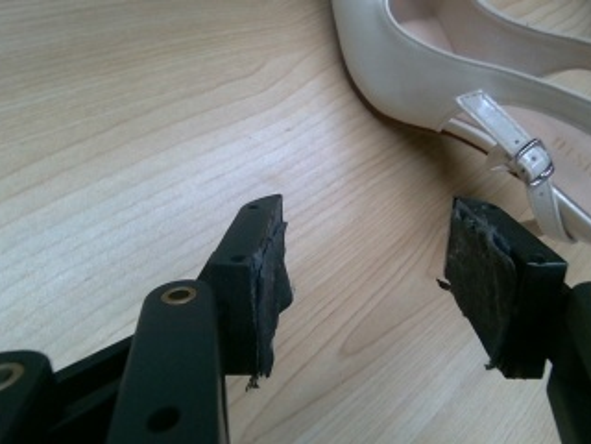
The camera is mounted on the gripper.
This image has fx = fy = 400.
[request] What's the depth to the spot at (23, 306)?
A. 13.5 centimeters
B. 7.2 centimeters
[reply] A
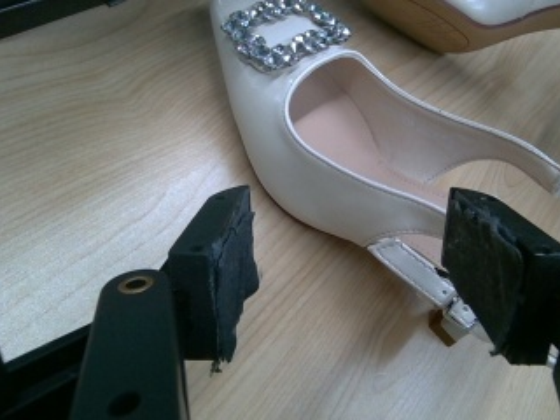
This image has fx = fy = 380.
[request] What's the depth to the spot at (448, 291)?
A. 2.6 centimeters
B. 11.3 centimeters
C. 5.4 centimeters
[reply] B
